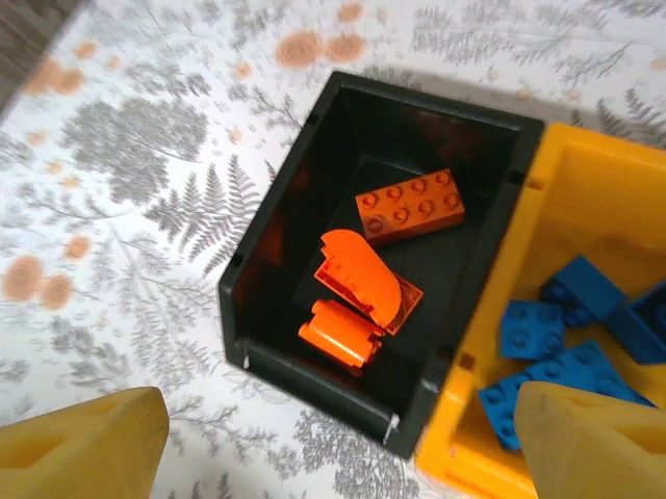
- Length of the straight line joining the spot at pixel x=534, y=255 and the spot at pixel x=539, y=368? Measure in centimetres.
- roughly 7.7 cm
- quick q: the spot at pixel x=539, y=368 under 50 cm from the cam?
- yes
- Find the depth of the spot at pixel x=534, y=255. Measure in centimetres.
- roughly 25.1 cm
